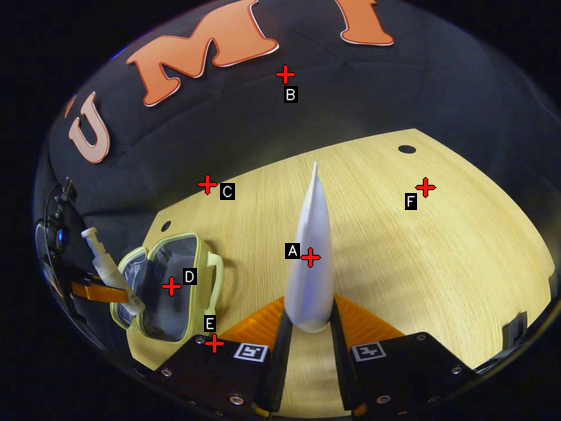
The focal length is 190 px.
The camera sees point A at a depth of eleven centimetres.
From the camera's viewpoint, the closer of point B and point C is point B.
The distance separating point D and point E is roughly forty-two centimetres.
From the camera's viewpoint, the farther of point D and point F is point D.
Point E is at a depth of seven centimetres.
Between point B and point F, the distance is forty-six centimetres.
